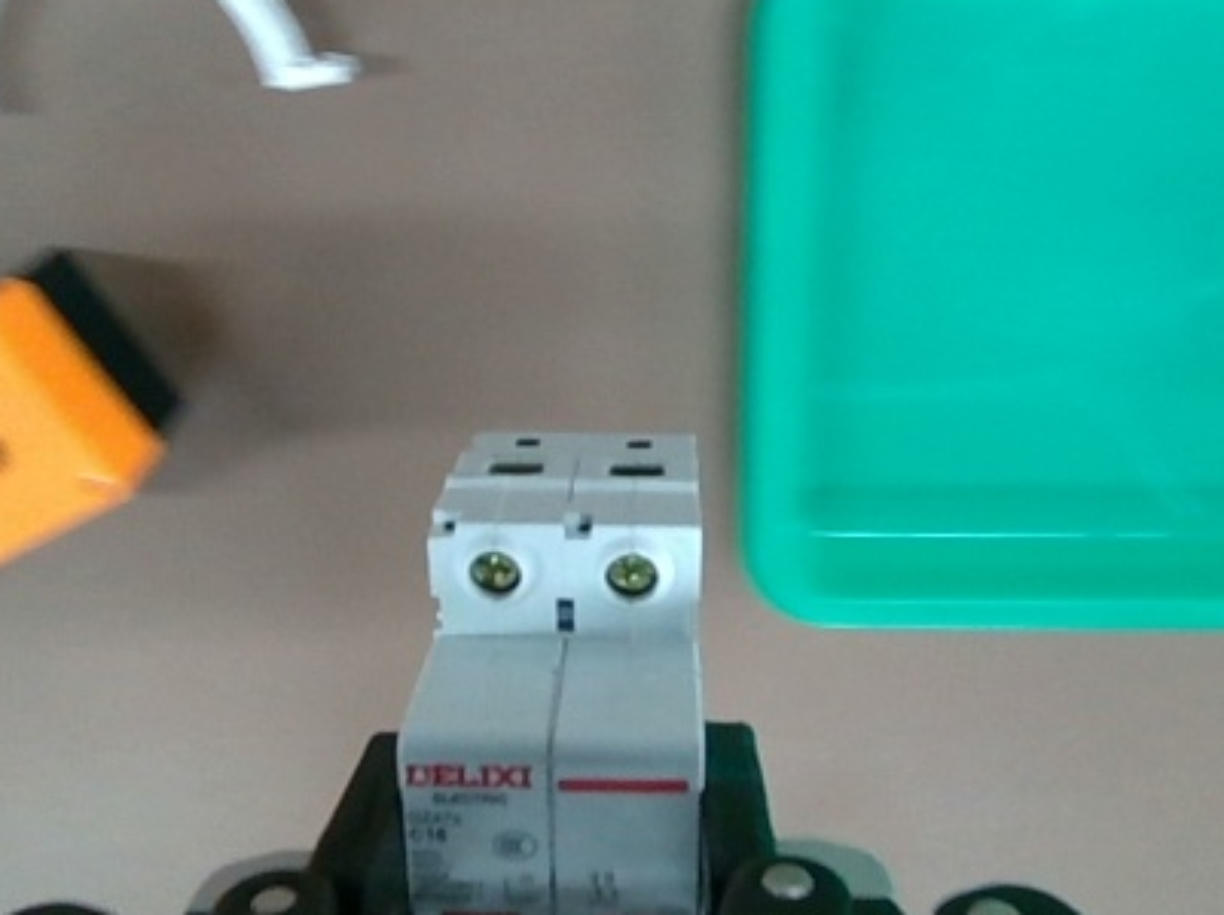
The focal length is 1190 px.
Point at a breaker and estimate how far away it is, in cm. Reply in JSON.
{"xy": [550, 742], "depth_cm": 13.8}
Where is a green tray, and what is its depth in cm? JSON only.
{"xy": [1173, 239], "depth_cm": 41.5}
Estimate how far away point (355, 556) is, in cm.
48.6
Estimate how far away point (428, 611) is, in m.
0.497
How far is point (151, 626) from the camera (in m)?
0.506
